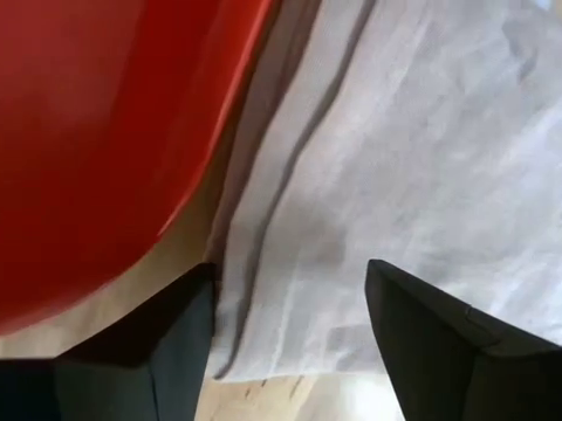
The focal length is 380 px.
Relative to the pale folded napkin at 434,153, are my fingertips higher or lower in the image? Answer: lower
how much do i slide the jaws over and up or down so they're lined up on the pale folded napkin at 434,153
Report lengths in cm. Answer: 4.3 to the right and 3.2 up
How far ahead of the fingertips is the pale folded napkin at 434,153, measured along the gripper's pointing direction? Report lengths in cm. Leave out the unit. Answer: 1.6
